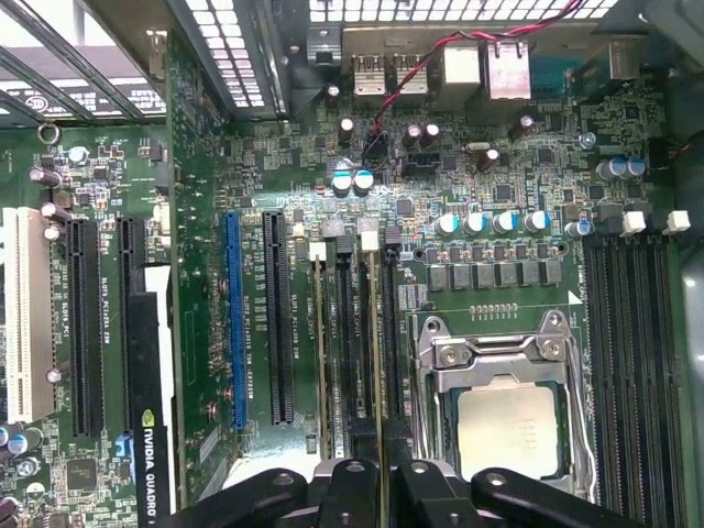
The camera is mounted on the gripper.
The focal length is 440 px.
Straight-line distance, point [196, 276] to the CPU socket at pixel [498, 385]: 13.3 cm.
Relative to the camera, point [86, 185] sits at a depth of 18.9 cm.
The estimated depth of point [586, 331] from the camera is 19.8 cm.
From the lens, point [338, 130] is about 19.6 cm away.
Of point [145, 448] and point [421, 418], the shallower in depth is point [145, 448].
The camera is separated from the CPU socket at pixel [498, 385] by 18.9 cm.
Depth comparison of point [196, 276] and point [131, 208]: the farther is point [131, 208].
